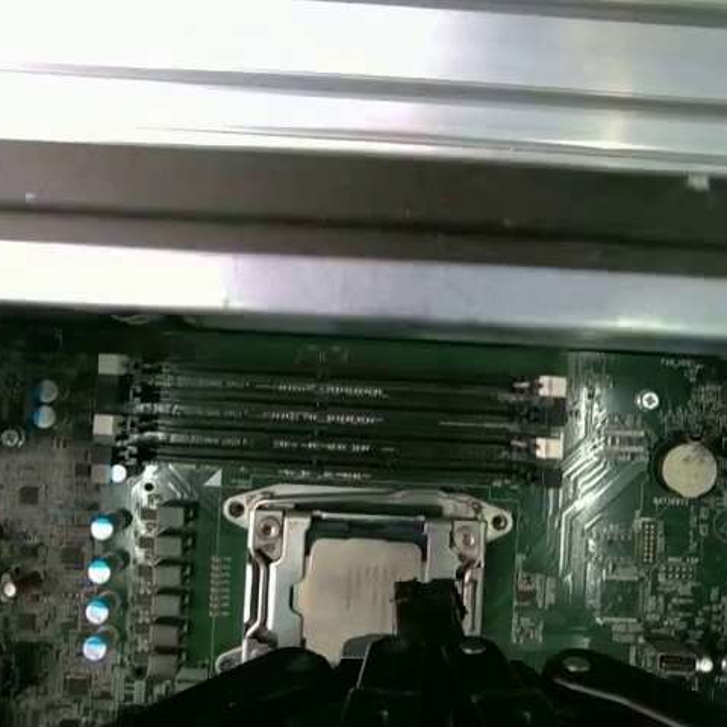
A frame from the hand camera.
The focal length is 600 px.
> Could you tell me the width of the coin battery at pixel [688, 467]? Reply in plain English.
The real-world width of the coin battery at pixel [688, 467] is close to 23 millimeters.
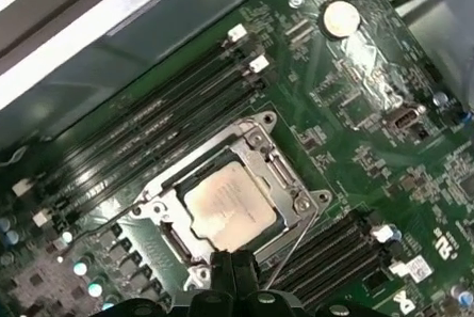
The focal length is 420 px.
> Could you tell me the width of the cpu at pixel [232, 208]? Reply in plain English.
The real-world width of the cpu at pixel [232, 208] is close to 44 millimeters.
